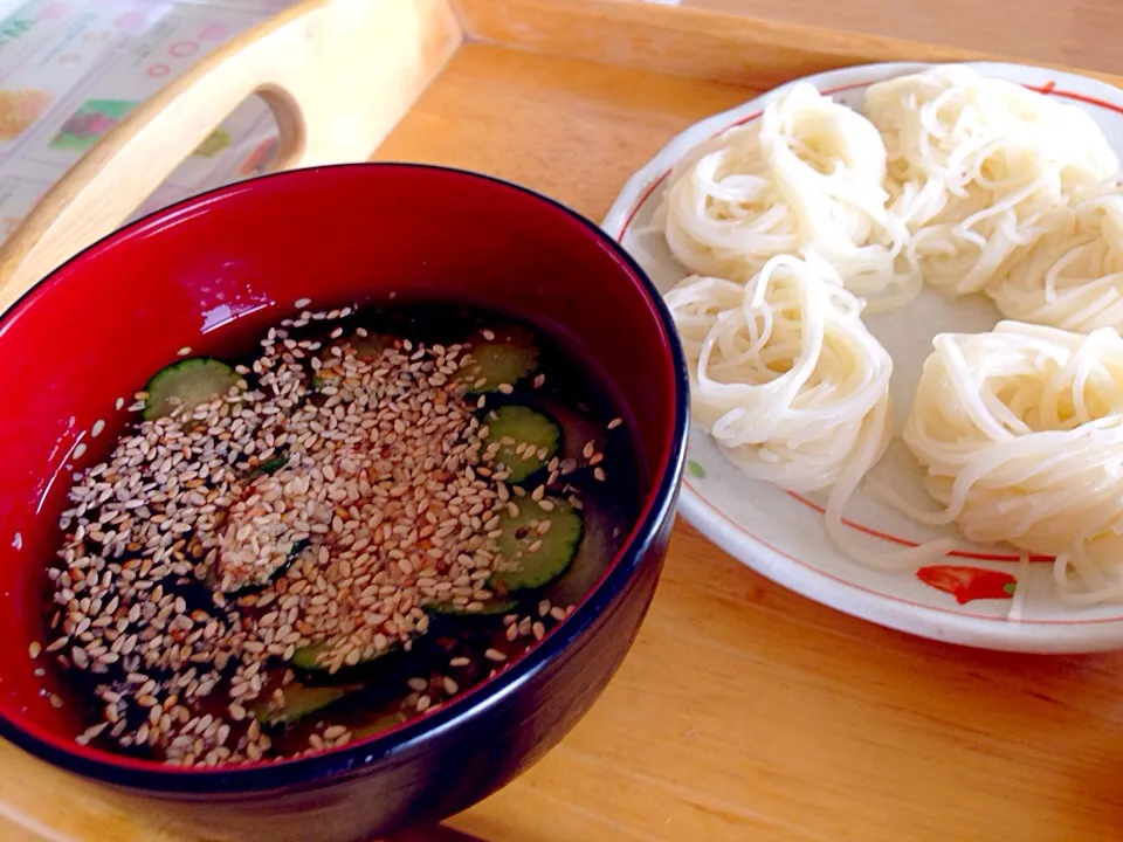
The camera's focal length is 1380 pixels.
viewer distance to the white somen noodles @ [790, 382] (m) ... 0.313
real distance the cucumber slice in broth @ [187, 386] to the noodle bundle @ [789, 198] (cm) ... 15.6
